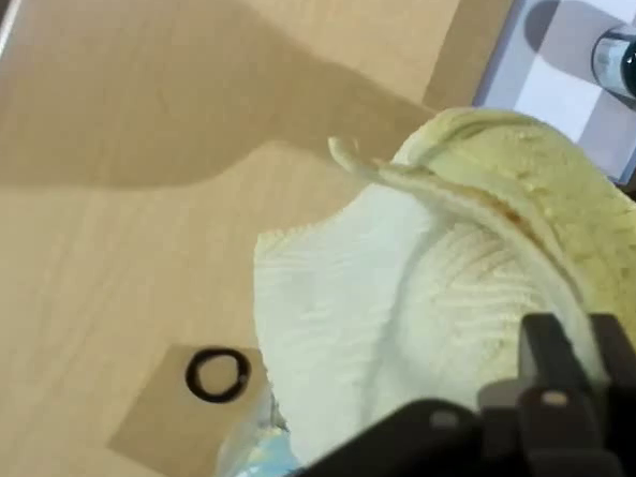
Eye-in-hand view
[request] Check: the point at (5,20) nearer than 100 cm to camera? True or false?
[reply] True.
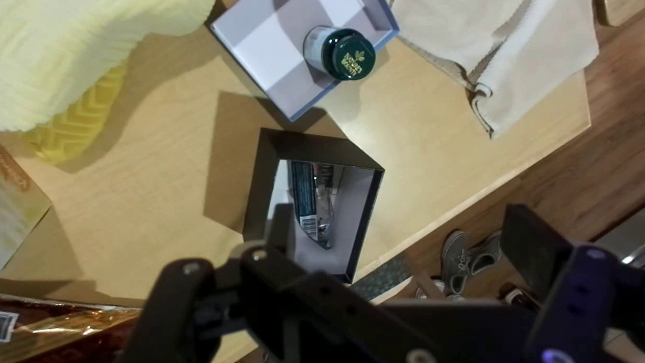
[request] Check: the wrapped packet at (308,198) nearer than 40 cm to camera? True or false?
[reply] False.
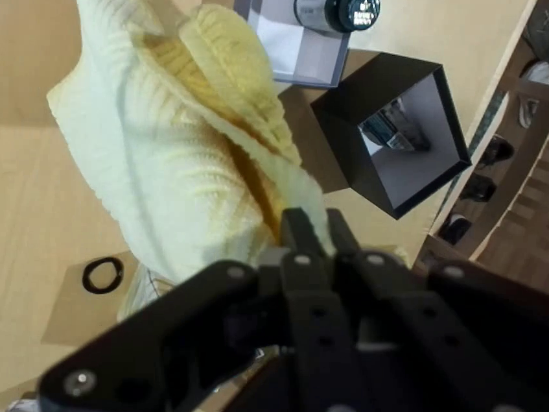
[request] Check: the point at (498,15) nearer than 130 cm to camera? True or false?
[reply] True.
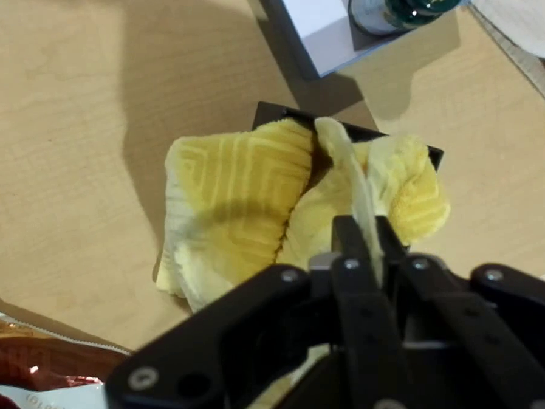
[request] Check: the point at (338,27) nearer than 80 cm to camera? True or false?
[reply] True.
